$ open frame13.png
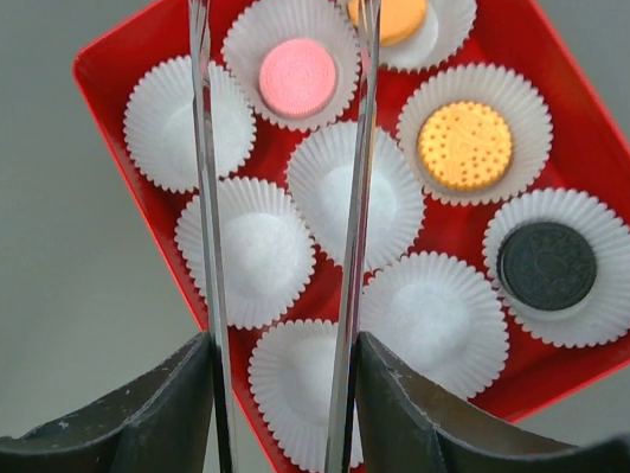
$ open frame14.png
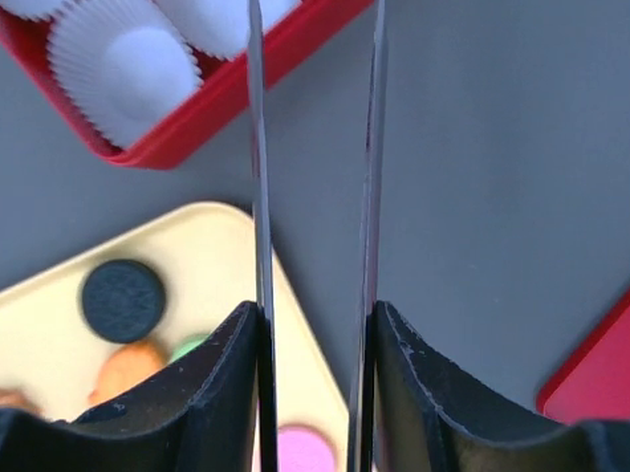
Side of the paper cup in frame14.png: left.
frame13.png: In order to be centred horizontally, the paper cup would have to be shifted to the right.
